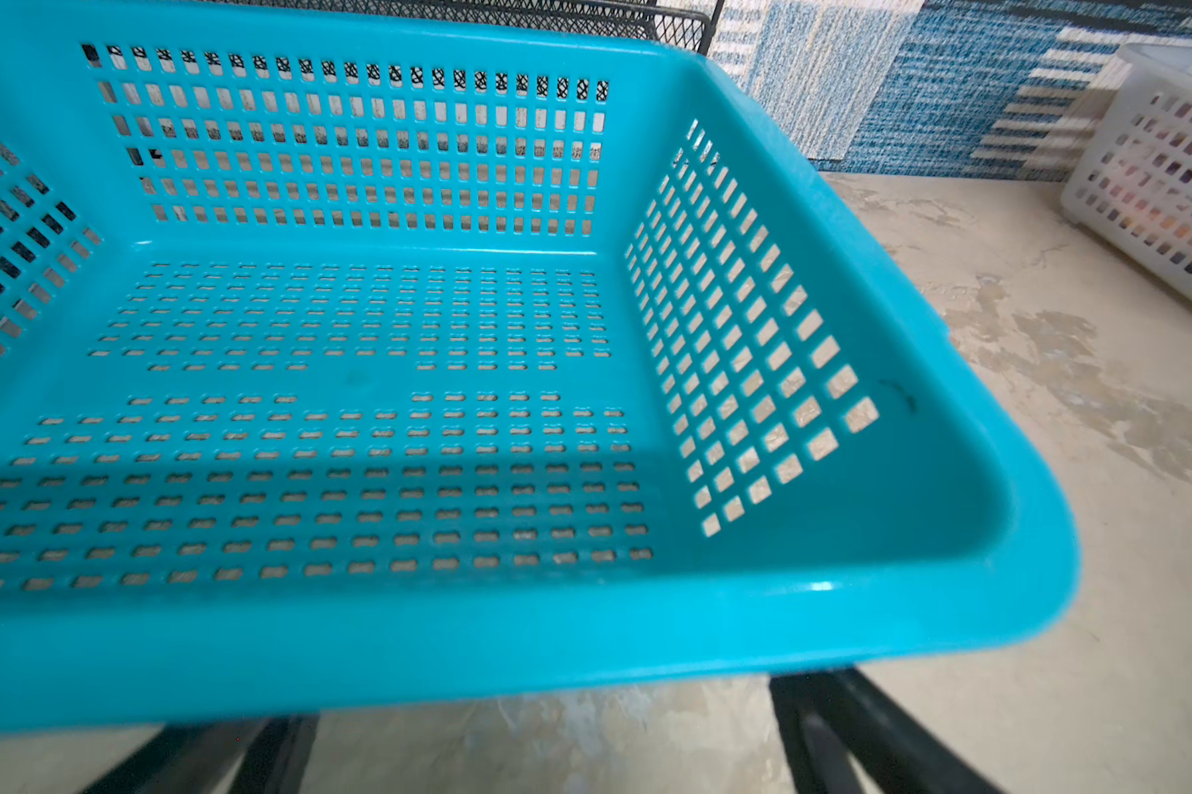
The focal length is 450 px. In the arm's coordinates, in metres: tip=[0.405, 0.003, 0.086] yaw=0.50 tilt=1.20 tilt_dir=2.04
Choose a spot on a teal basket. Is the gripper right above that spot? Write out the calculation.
Teal basket: pixel (448, 380)
Going straight down, the gripper lands at: (547, 640)
Error right in the picture ≈ -0.042 m
Error up in the picture ≈ 0.121 m
Picture right, in the arm's axes = (cos(yaw), sin(yaw)) = (cos(0.50), sin(0.50)) = (0.878, 0.479)
Picture up, in the arm's axes = (-sin(yaw), cos(yaw)) = (-0.479, 0.878)
Move = error right × picture right + error up × picture up = -0.042 × (0.878, 0.479) + 0.121 × (-0.479, 0.878) = (-0.095, 0.086) m
Goal = tip + move = (0.405, 0.003) + (-0.095, 0.086) = (0.310, 0.089) m
Distance to move = √((-0.095)² + 0.086²) = 0.128 m
Lined up (within 0.02 m)? 0.128 ≥ 0.02, so no
